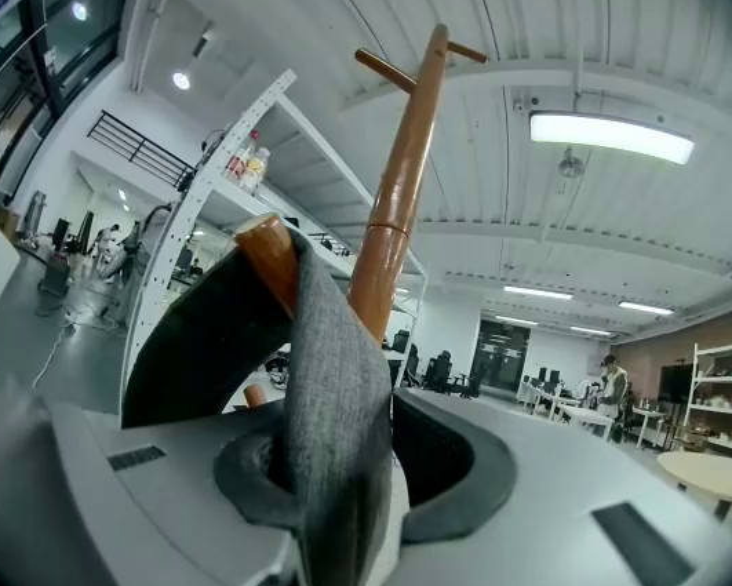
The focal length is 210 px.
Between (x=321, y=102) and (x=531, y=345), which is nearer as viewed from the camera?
(x=321, y=102)

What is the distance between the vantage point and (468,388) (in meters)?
4.323

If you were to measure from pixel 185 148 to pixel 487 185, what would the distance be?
536.1 cm

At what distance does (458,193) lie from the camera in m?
2.164

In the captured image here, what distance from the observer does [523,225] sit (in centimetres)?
222.4

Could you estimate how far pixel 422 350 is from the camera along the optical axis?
17.456 feet

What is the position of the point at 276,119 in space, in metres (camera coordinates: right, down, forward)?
(-0.360, -0.700, 0.645)

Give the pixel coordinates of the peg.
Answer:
[268,254]

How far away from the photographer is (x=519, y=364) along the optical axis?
501.9 centimetres

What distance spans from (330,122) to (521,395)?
23.836 ft

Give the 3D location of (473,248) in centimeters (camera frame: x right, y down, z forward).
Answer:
(177.0, -71.3, 316.6)

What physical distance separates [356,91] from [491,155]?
1299 mm

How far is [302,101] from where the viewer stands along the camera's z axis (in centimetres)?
138.5

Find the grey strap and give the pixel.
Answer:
[331, 386]

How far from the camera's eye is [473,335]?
490.0 cm

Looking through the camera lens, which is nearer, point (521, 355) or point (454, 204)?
point (454, 204)

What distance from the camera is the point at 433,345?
205.86 inches

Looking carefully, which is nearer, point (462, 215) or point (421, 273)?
point (421, 273)

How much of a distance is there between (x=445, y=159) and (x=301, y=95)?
147.1 cm
